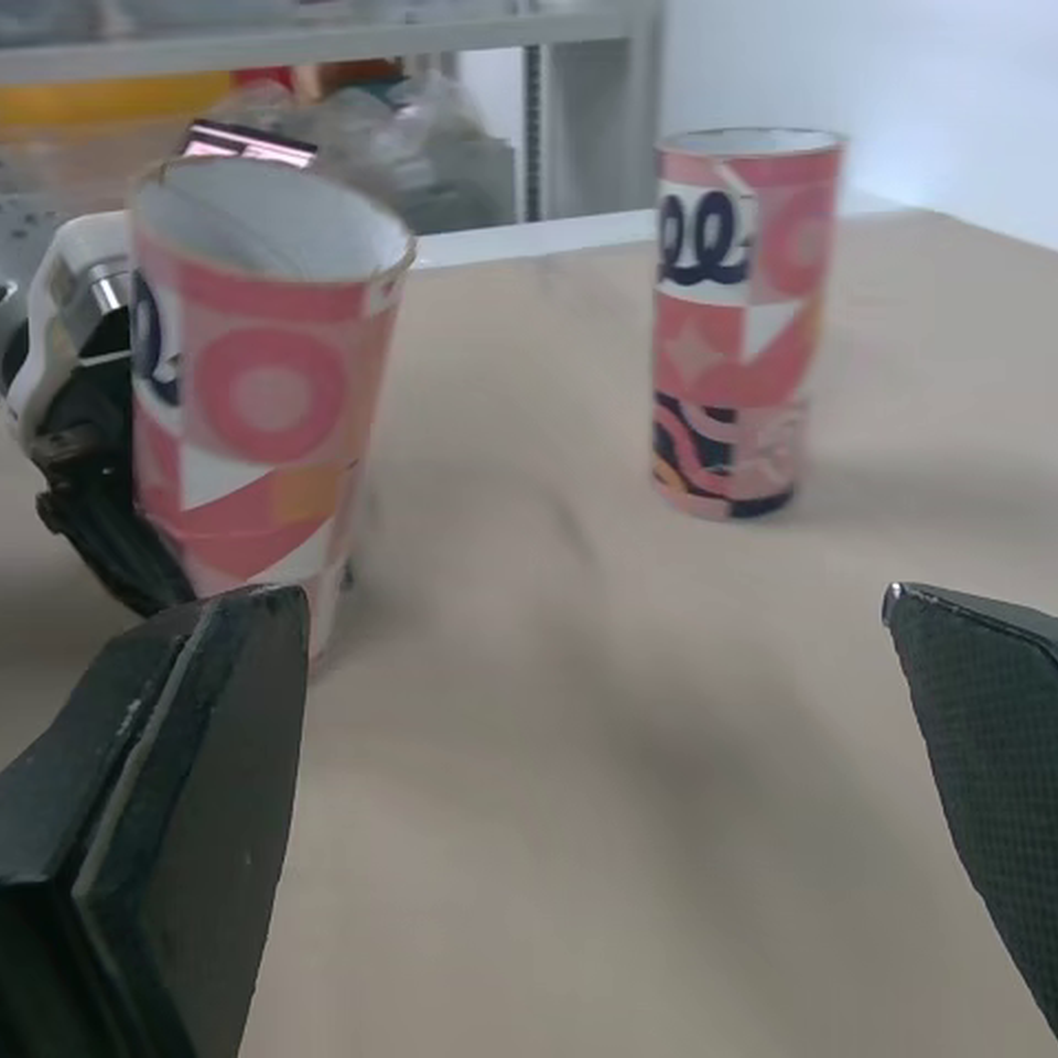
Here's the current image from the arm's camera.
Input: Can I get the width of the held tube (cm)? Just the number.
Output: 6.4
Input: So how long's the held tube (cm)? Just the number.
Output: 12.4
Input: From this vantage point, how far off is the held tube (cm)? Just the number.
Output: 22.3
